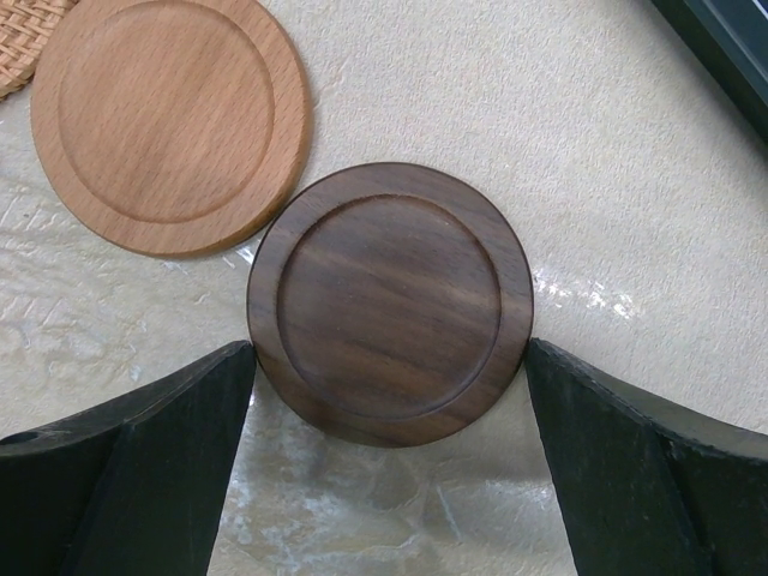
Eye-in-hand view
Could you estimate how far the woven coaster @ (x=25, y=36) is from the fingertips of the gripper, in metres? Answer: approx 0.155 m
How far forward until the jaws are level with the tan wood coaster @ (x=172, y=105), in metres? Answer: Approx. 0.059 m.
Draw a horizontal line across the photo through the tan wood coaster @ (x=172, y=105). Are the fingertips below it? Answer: Yes.
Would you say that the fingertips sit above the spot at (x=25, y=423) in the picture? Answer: Yes.
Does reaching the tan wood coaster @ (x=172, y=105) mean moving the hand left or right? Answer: Hmm, left.
